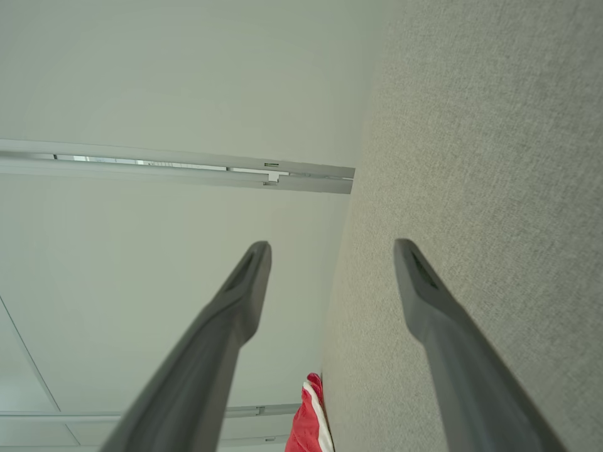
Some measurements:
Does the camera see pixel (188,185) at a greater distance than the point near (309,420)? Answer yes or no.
Yes.
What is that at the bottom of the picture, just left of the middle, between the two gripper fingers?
It's a piece of red cloth with a white stripe, only partly in view.
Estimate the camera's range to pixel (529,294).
139 millimetres.
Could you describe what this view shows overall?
Two dark gripper fingers reach in from the bottom of the frame, in front of a grey, fabric-like surface that fills the right side. On the left are large pale panels with metallic strips running between them. The view seems tilted, and nothing is held between the fingers.
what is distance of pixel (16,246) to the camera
834 millimetres.
